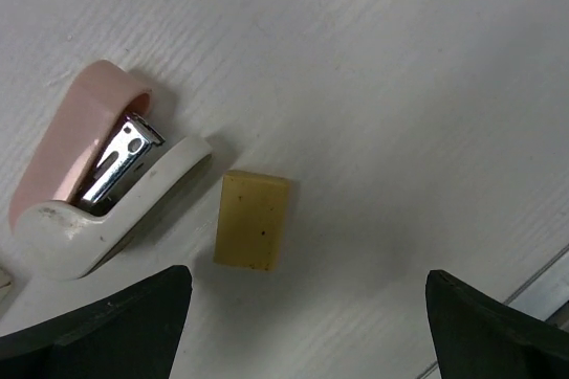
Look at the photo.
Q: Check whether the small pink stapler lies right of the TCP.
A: no
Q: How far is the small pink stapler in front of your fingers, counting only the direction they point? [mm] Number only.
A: 7
